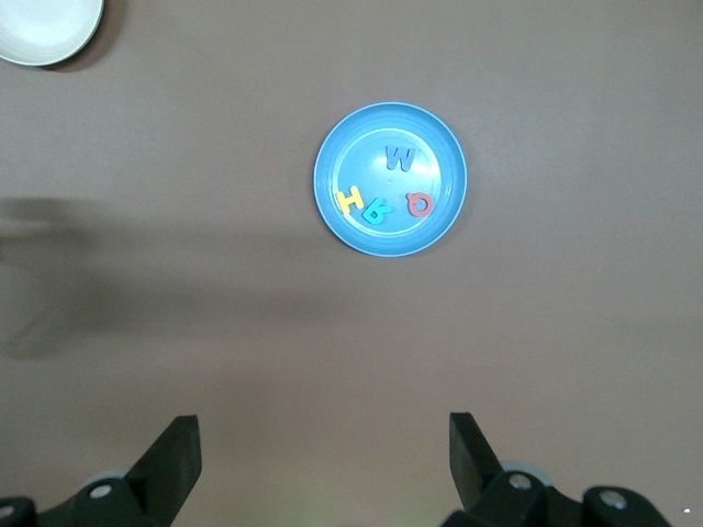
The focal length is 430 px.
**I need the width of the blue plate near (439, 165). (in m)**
0.198 m.

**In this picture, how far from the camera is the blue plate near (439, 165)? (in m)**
0.560 m.

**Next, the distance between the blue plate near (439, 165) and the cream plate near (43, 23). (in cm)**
55.2 cm.

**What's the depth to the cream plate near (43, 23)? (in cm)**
55.3 cm.

